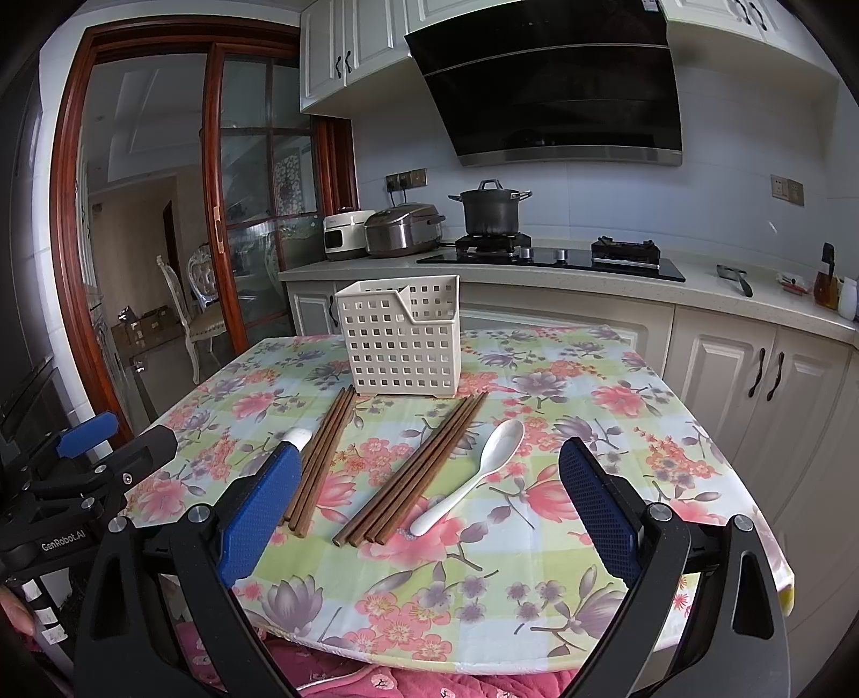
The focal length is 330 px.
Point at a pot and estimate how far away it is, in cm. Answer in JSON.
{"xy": [490, 209], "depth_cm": 99.7}
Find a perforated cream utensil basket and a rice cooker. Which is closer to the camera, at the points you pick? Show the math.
Perforated cream utensil basket: at (401, 326), depth ≈ 40.3 cm
Rice cooker: at (344, 236), depth ≈ 139.4 cm
Comparison: 40.3 < 139.4
Answer: perforated cream utensil basket
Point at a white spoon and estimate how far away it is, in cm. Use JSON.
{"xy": [508, 435], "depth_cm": 32.5}
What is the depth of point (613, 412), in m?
0.363
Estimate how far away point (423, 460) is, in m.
0.319
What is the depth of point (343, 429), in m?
0.385
